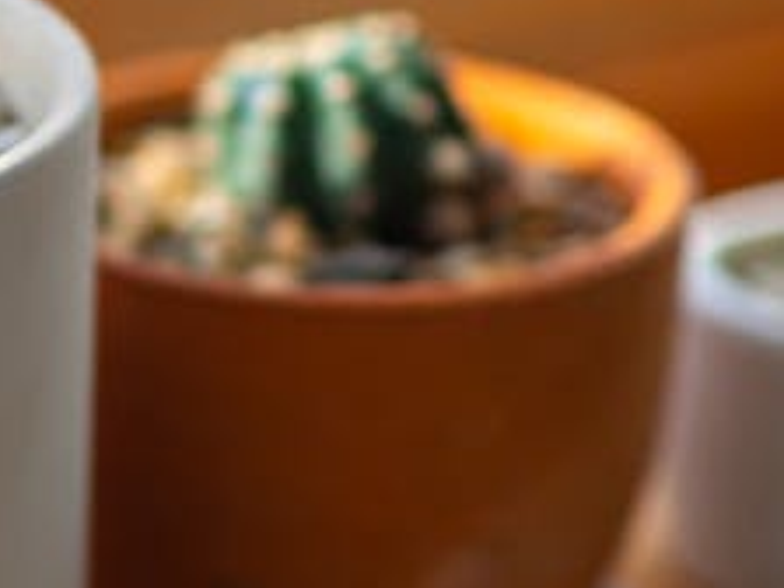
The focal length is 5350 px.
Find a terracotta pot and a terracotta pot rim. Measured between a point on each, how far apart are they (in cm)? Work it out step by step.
Terracotta pot: pixel (379, 439), depth ~ 60.4 cm
Terracotta pot rim: pixel (533, 281), depth ~ 60.2 cm
Gap across the image ~ 2.5 cm
Depth gap = 60.4 - 60.2 = 0.2 cm
Total distance = sqrt(gap across the image**2 + depth gap**2) = sqrt(2.5**2 + 0.2**2) = 2.5 cm
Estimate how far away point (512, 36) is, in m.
0.737
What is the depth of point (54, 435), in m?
0.571
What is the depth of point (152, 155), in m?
0.651
